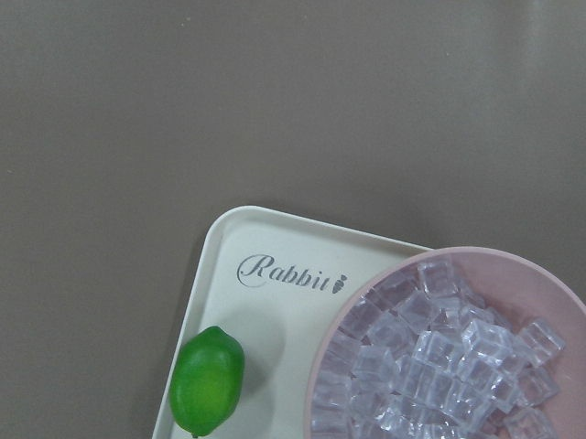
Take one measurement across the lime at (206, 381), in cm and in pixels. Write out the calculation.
Real span ≈ 4.7 cm
Edges: (172, 373), (240, 390)
Span in the image = √((240 - 172)² + (390 - 373)²) = 70 px
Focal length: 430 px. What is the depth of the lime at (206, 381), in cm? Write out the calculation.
Distance = focal length × real span / span in the image = 430 × 4.7 / 70 = 28.9 cm
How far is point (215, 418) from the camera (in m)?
0.281
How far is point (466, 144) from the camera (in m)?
0.371
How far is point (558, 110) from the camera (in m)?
0.386
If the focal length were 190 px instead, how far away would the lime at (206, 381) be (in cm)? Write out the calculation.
Distance = focal length × real span / span in the image = 190 × 4.7 / 70 = 12.8 cm
